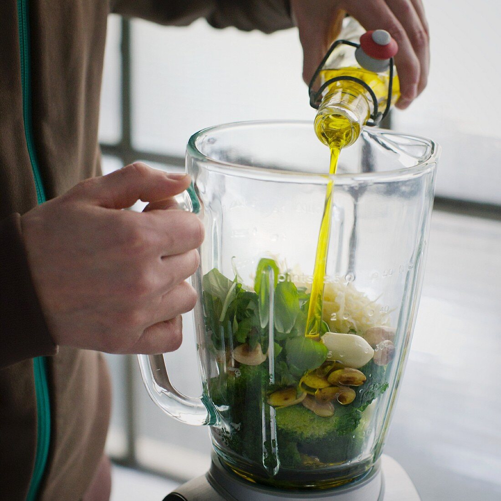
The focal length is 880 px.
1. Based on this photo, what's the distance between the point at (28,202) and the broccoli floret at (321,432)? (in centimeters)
26.1cm.
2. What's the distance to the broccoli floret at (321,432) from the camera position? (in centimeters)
51.8cm.
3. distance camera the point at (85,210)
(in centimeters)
49.3cm.
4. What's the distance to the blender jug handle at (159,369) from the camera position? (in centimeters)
54.7cm.
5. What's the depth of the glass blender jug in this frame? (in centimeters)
51.3cm.
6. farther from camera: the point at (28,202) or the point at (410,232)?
The point at (28,202).
